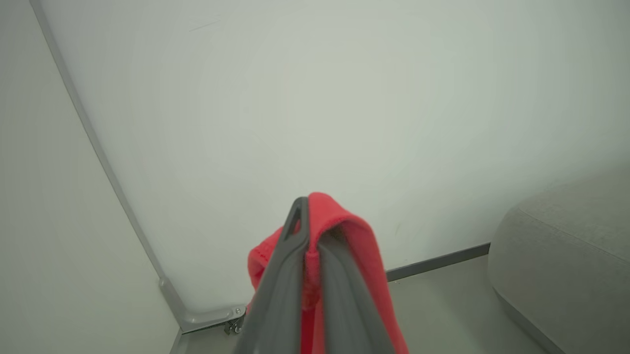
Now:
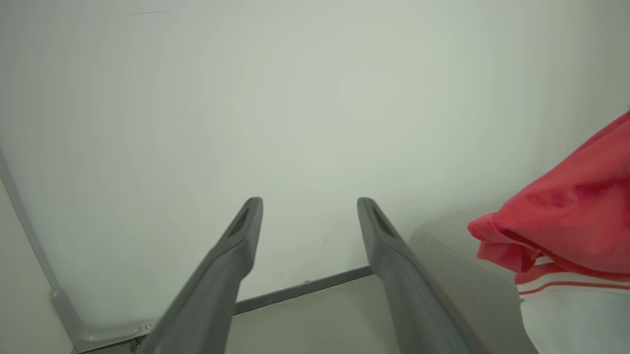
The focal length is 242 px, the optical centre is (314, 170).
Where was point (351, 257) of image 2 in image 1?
[429, 244]
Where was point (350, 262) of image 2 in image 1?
[428, 250]
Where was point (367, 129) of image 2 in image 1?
[436, 102]
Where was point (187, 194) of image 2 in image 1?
[259, 189]
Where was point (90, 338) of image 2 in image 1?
[192, 320]
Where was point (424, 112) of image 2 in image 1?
[506, 72]
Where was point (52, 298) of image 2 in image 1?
[160, 286]
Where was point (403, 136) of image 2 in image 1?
[482, 104]
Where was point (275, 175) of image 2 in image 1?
[340, 164]
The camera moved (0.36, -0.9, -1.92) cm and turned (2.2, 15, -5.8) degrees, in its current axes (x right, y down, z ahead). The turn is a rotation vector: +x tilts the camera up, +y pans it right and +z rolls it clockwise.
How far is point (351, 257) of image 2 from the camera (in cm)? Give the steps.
Same point in image 1: (429, 244)
Lens distortion: small
Without the rotation = (429, 244) rotated by (-2.2, -15, 5.8) degrees = (352, 256)
Shift in x = 352 - 351 = 1 px, too small to triangulate
Depth by eye ≈ 91.8 cm
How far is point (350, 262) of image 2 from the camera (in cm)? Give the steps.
Same point in image 1: (428, 250)
Lens distortion: small
Without the rotation = (428, 250) rotated by (-2.2, -15, 5.8) degrees = (350, 261)
Shift in y = 261 - 262 = -1 px, too small to triangulate
Depth by eye ≈ 92.1 cm
